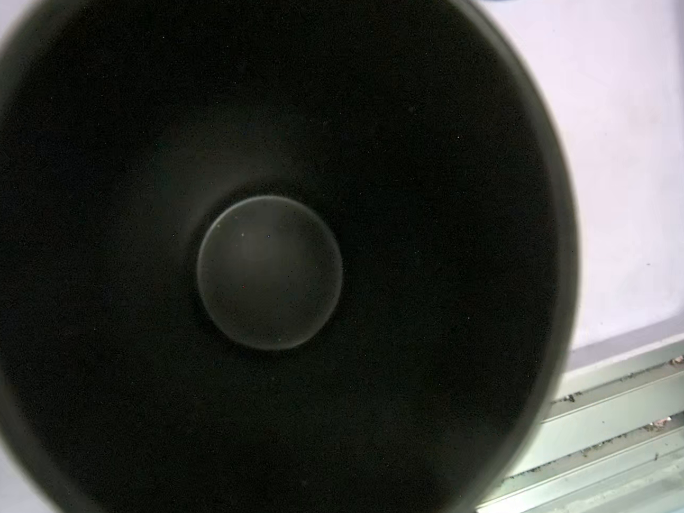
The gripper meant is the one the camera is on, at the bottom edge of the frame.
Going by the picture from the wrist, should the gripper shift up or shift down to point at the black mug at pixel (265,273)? up
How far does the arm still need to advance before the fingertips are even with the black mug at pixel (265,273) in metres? ~0.067 m
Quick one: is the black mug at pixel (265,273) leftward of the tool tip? yes
